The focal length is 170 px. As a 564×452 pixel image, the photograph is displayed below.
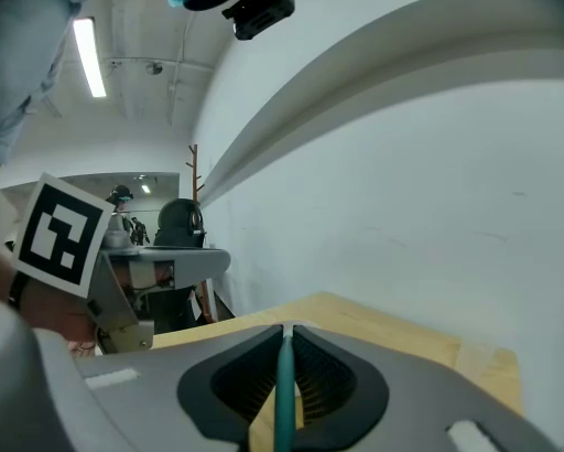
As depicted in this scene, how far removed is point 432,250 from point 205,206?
2.451 metres

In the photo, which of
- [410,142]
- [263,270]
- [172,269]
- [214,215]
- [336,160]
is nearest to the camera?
[172,269]

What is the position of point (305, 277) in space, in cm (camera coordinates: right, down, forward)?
(9.7, 20.9, 65.3)

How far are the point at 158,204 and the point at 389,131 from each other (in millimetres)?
7392

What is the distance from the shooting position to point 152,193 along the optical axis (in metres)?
5.567

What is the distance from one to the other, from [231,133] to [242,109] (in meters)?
0.158

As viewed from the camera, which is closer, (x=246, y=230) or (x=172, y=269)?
(x=172, y=269)

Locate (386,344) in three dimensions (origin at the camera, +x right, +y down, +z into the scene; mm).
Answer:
(220, 245, 262)

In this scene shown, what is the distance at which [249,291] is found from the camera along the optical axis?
1.135 m

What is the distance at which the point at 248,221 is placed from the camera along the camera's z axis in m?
1.073

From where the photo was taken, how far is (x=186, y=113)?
2501mm

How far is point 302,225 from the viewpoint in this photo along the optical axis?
2.169 feet

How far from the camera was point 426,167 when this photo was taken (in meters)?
0.303

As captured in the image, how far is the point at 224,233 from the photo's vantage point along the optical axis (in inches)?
60.80

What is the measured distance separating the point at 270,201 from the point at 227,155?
47.5cm

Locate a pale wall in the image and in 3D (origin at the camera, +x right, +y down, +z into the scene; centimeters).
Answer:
[429, 219], at (33.6, -2.2, 30.6)

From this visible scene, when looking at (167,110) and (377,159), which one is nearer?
(377,159)

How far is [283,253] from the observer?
77.0 centimetres
